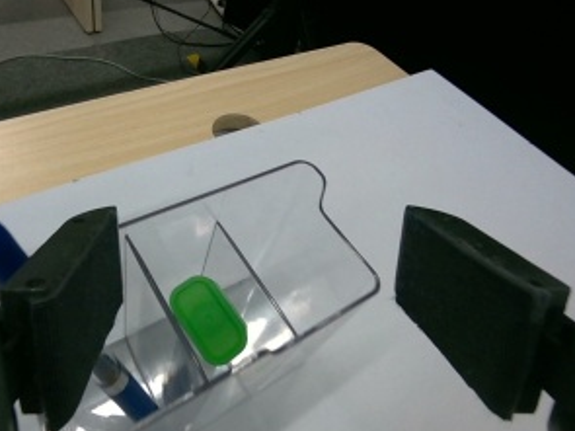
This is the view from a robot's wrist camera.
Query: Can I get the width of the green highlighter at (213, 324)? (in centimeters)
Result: 1.5 centimeters
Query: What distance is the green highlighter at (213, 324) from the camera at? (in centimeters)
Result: 11.6 centimeters
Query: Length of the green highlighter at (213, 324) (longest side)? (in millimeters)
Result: 25 millimeters
